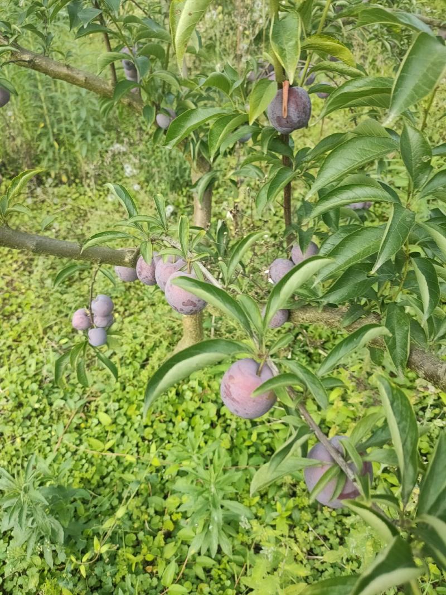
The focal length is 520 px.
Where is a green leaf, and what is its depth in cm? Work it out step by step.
Position in the image: (401, 433)
Edge pixels: (382, 376), (407, 501)
Size in the image = √((407 − 382)² + (501 − 376)²) = 127 px
Actual size ≈ 8.6 cm
Distance from the camera = focal length × actual size / size in the image = 520 × 8.6 / 127 = 35.2 cm
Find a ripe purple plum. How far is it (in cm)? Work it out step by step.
Position in the image: (331, 484)
Edge pixels: (319, 442), (342, 505)
Size in the image = √((342 − 319)² + (505 − 442)²) = 67 px
Actual size ≈ 5.3 cm
Distance from the camera = focal length × actual size / size in the image = 520 × 5.3 / 67 = 41.1 cm
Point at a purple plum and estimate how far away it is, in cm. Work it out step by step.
Position in the image: (245, 388)
Edge pixels: (240, 359), (252, 419)
Size in the image = √((252 − 240)² + (419 − 359)²) = 61 px
Actual size ≈ 4.8 cm
Distance from the camera = focal length × actual size / size in the image = 520 × 4.8 / 61 = 40.9 cm
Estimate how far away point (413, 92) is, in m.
0.31
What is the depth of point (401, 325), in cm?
46.1
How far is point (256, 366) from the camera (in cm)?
40.7
